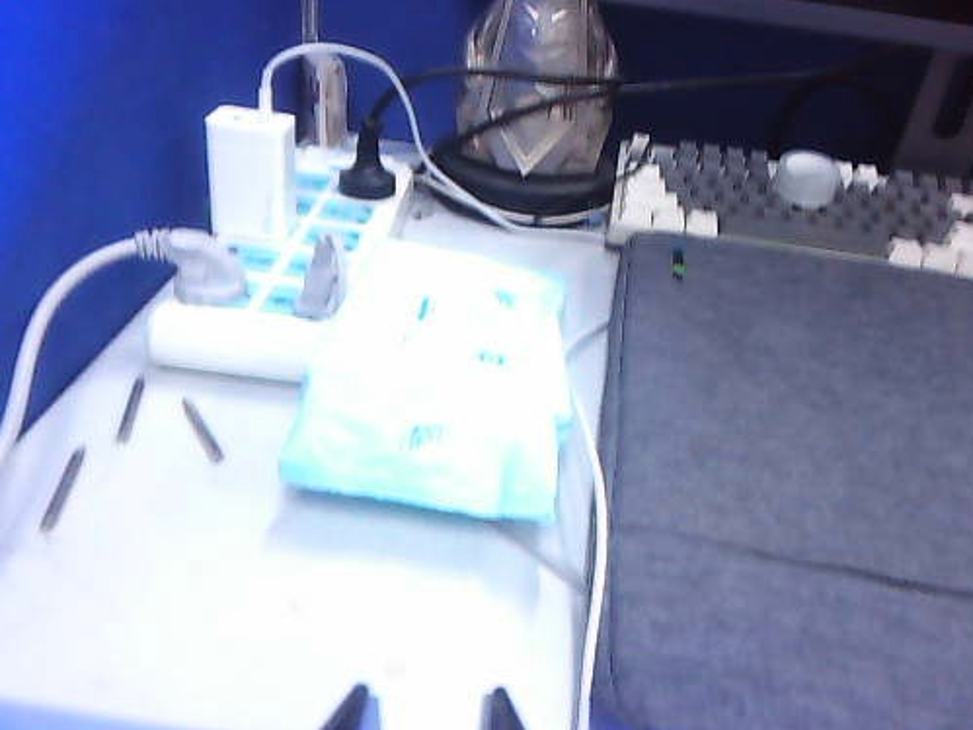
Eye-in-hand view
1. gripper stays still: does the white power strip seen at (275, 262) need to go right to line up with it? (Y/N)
Y.
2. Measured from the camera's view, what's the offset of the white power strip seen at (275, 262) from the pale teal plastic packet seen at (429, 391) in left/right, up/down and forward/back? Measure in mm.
99 left, then 66 up, then 120 forward
